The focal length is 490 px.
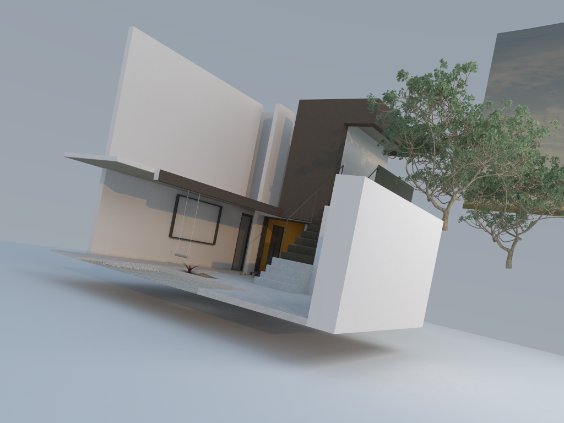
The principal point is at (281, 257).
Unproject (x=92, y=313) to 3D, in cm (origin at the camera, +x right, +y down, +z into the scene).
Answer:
(-329, 97, 846)

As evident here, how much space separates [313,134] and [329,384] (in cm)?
996

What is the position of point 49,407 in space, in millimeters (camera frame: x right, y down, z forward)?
(-1993, 1286, 4174)

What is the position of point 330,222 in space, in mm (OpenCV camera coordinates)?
(730, -534, 7367)

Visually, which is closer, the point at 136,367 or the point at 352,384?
the point at 136,367

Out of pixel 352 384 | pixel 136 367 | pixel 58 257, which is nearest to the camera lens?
pixel 136 367

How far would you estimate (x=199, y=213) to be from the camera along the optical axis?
49.7 feet

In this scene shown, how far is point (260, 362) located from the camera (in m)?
7.28

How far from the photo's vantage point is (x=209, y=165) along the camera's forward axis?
15176 mm

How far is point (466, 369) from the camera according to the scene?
1011 cm

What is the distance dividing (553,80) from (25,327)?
78.8ft

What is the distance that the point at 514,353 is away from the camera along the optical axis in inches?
576

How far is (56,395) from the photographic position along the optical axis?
4457 mm

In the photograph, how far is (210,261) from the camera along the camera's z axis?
52.3 feet

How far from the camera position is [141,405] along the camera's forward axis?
15.2 ft

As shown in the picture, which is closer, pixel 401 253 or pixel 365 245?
pixel 365 245

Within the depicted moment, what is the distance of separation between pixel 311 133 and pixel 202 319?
766cm

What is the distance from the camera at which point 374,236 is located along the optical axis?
25.4ft

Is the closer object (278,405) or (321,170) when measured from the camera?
(278,405)

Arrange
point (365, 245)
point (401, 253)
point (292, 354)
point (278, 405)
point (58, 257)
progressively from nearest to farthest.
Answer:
point (278, 405)
point (365, 245)
point (292, 354)
point (401, 253)
point (58, 257)

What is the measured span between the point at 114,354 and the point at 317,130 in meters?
10.7

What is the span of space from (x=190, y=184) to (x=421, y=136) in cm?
658

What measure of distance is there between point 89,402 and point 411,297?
686cm
